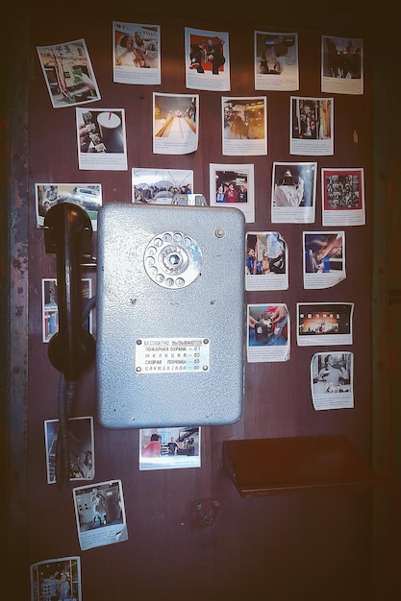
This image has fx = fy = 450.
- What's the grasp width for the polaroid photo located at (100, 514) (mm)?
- 78 millimetres
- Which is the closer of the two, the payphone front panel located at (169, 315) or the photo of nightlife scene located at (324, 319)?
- the payphone front panel
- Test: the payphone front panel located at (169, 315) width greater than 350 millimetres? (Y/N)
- N
